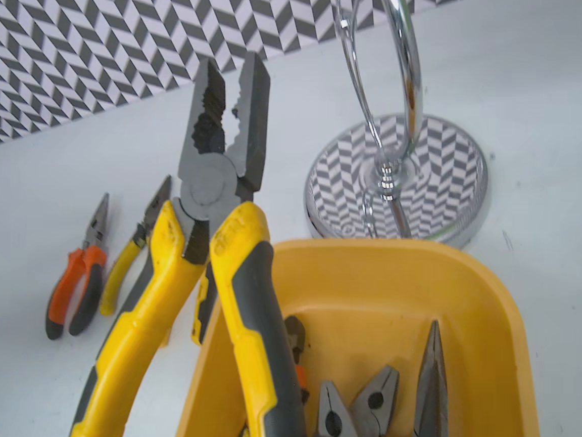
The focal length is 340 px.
Which of the two, the big yellow pliers at (219,172) or the spot at pixel (500,430), is further from the camera? Use a full sentence.
As for the big yellow pliers at (219,172) and the spot at pixel (500,430), the farther away is the spot at pixel (500,430).
What's the z-distance of the spot at pixel (450,328) from the camera? Use a full sentence.
The distance from the camera to the spot at pixel (450,328) is 8.2 inches.
How far does the spot at pixel (469,398) lie from the point of view of this shot? Use a full sentence.
Relative to the camera, the spot at pixel (469,398) sits at a depth of 7.3 inches.
Distance of the spot at pixel (484,217) from the lens? Use a full sentence.
The spot at pixel (484,217) has a depth from the camera of 10.3 inches.
